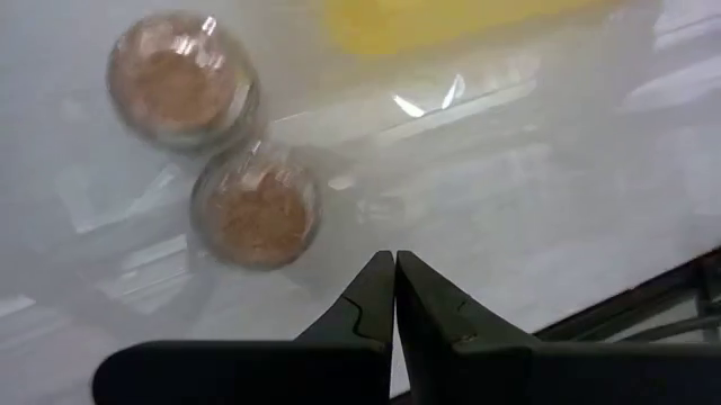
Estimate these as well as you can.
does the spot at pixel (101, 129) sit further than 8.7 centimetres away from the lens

Yes

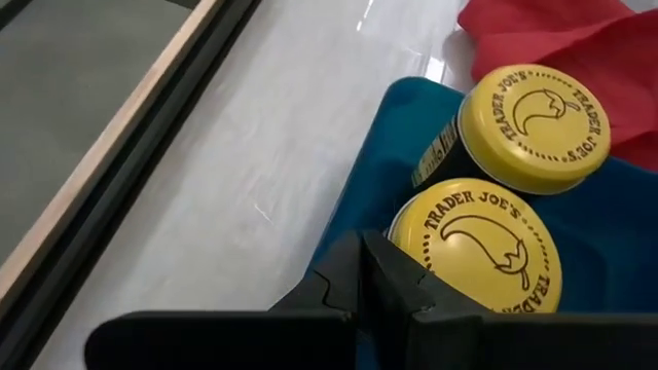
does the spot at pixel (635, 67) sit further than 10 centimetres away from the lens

Yes

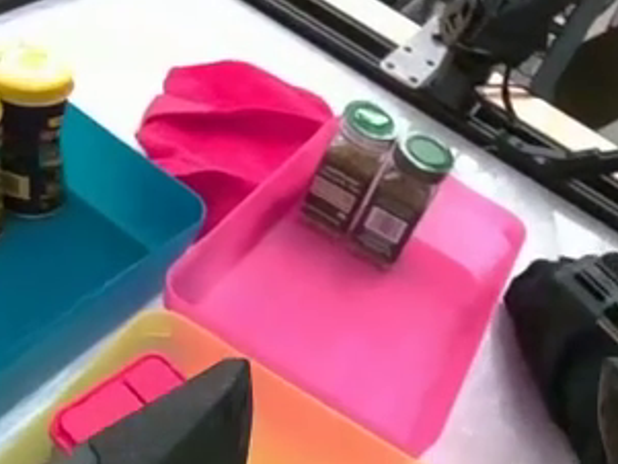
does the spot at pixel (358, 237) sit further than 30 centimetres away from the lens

Yes

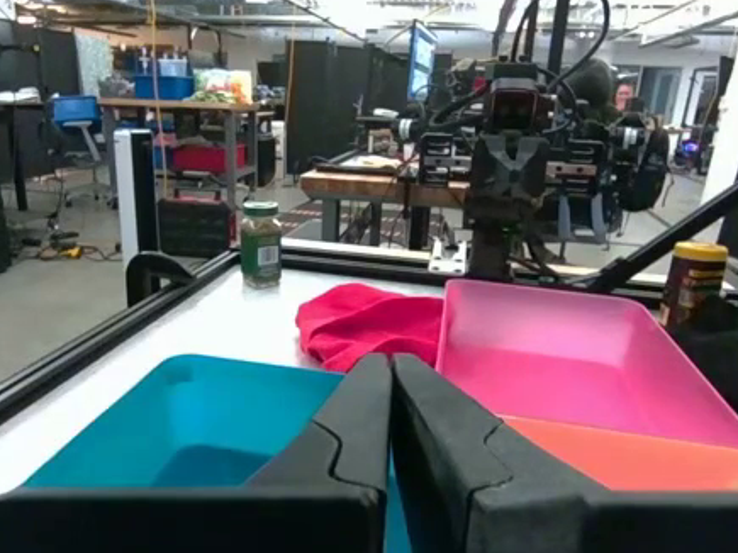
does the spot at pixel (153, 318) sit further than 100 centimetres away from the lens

No

